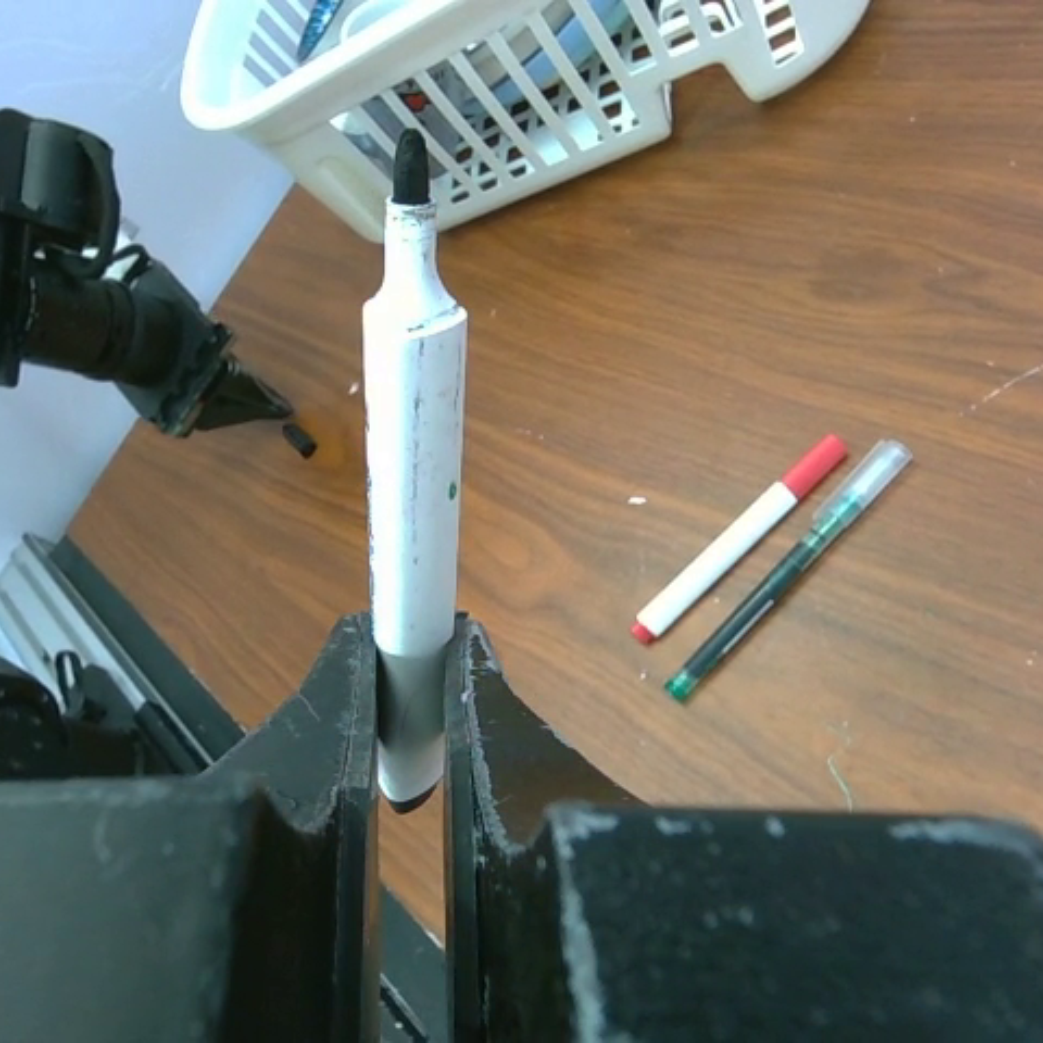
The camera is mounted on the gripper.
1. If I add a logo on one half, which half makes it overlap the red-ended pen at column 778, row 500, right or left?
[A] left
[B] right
[B]
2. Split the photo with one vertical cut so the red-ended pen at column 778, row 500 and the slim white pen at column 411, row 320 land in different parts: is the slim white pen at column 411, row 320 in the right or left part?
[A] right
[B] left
[B]
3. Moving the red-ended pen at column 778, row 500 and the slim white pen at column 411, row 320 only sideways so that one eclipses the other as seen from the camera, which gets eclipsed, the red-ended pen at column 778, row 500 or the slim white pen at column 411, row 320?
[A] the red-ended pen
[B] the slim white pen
[A]
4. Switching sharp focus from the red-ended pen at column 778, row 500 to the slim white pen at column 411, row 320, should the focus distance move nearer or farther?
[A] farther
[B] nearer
[B]
